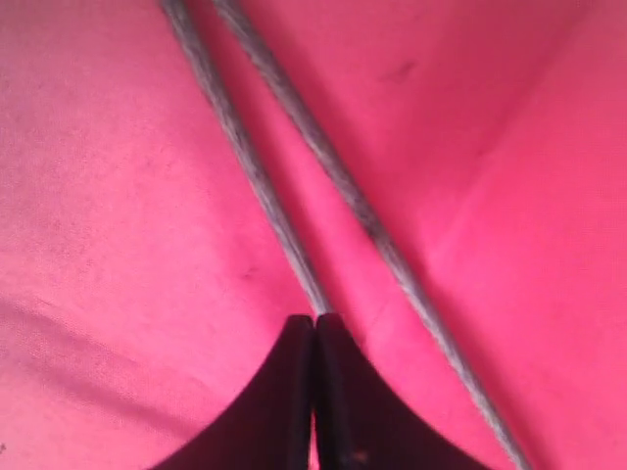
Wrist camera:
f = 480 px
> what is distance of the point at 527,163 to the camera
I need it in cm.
~16.4cm
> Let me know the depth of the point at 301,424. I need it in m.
~0.072m
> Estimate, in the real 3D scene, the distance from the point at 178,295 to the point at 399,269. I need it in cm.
~6.9cm
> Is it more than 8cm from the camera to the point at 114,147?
yep
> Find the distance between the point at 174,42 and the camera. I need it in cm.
~13.8cm
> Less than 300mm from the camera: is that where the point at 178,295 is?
yep
